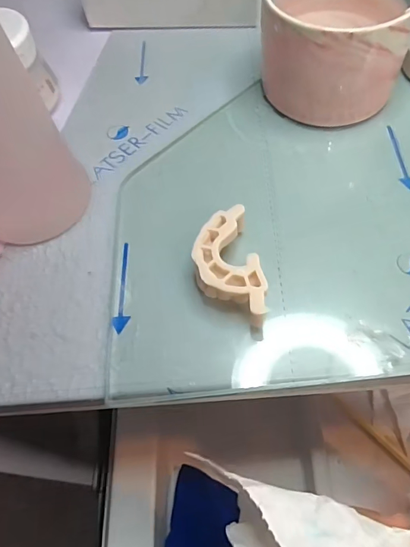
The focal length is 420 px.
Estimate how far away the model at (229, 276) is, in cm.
19.1
